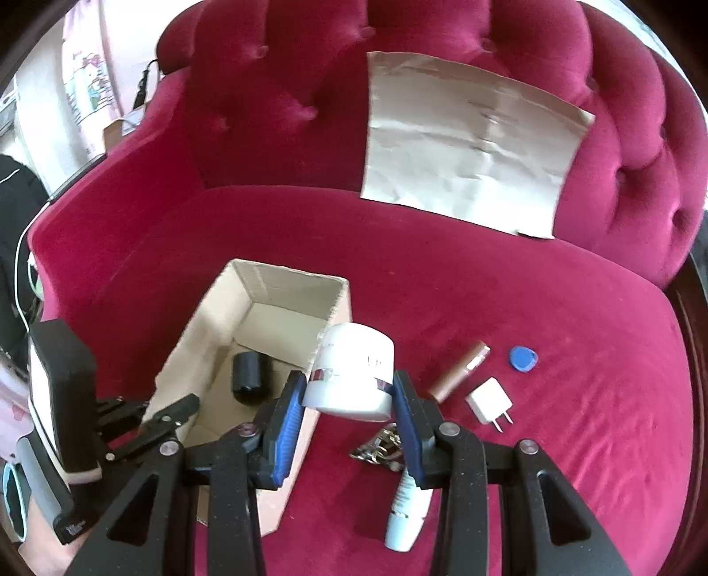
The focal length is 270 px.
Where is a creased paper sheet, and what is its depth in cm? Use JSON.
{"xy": [469, 142], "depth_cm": 30.5}
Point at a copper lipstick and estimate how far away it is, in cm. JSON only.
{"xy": [457, 369], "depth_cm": 22.7}
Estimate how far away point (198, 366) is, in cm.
21.5
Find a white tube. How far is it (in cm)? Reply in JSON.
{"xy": [406, 519], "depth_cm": 15.5}
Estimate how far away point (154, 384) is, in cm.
24.0
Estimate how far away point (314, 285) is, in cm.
22.8
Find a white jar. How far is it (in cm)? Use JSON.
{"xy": [352, 376], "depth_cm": 10.1}
